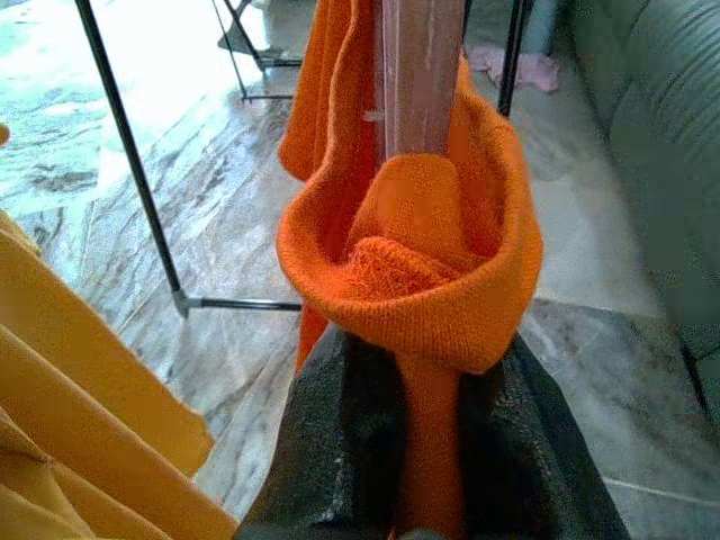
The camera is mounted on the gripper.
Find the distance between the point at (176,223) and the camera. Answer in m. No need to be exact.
1.04 meters
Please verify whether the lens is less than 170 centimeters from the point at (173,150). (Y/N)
Y
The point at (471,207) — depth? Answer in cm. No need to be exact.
7 centimeters
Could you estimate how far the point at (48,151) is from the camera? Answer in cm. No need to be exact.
120 centimeters
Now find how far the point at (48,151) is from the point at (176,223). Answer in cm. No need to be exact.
48 centimeters
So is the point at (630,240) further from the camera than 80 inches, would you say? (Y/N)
N
